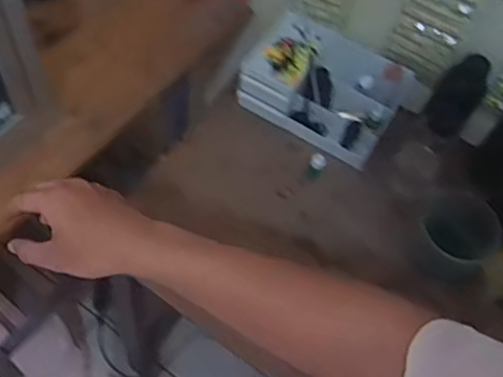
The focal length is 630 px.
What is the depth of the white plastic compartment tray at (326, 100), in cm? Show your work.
Edge pixels: (253, 49), (388, 125)
Real span ≈ 24.0 cm
Span in pixels = sqrt((388 - 253)^2 + (125 - 49)^2) = 155 px
Depth = focal length * real span / span in pixels = 630 * 24.0 / 155 = 97.5 cm
